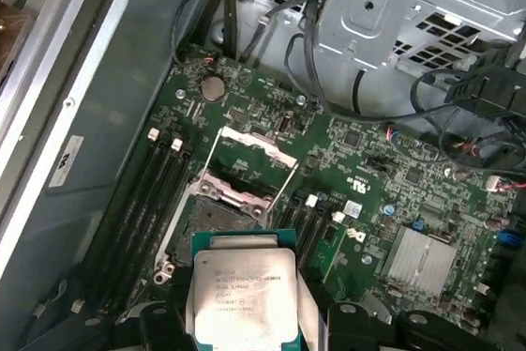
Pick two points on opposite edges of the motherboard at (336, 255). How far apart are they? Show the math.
Actual size: about 31.6 cm
Edges: (126, 167), (487, 318)
Size in the image = sqrt((487 - 126)^2 + (318 - 167)^2) = 391 px
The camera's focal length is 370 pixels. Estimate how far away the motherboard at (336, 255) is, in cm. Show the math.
Distance = focal length * actual size / size in the image = 370 * 31.6 / 391 = 29.9 cm
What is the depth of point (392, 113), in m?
0.323
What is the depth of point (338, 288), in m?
0.300
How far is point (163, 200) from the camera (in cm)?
30.6
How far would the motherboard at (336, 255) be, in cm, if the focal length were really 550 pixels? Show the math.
Distance = focal length * actual size / size in the image = 550 * 31.6 / 391 = 44.5 cm
